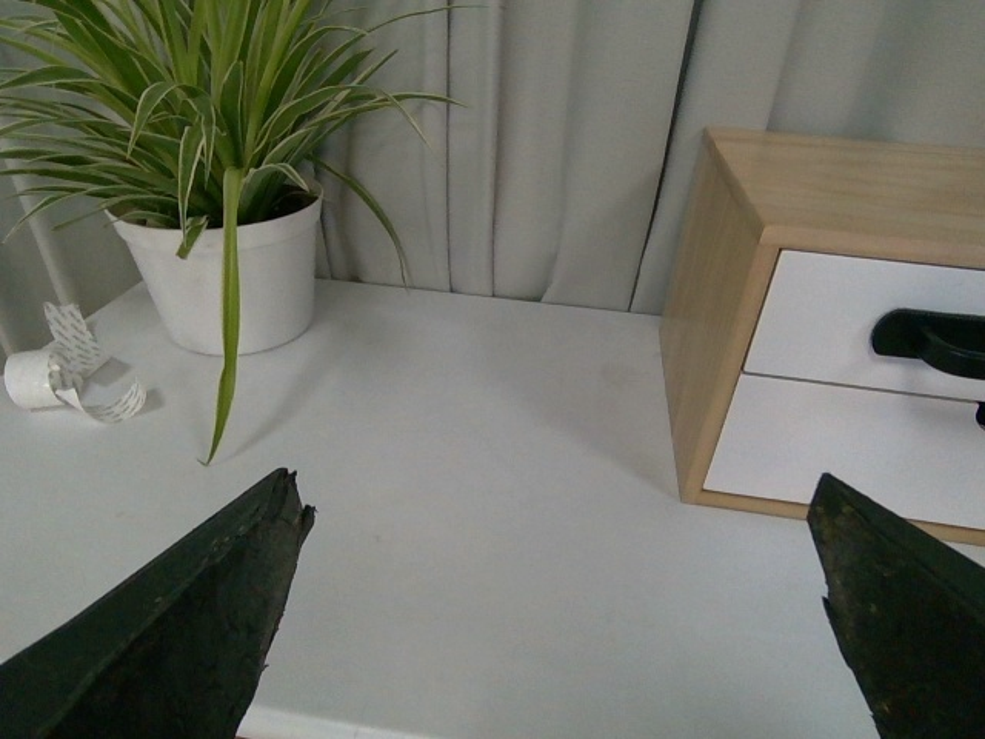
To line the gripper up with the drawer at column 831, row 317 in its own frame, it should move 7.3 inches to the right and 2.9 inches down.
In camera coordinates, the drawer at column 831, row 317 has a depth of 13.6 inches.
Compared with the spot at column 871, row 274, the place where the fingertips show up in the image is lower.
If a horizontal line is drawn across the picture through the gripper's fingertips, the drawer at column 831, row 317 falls above it.
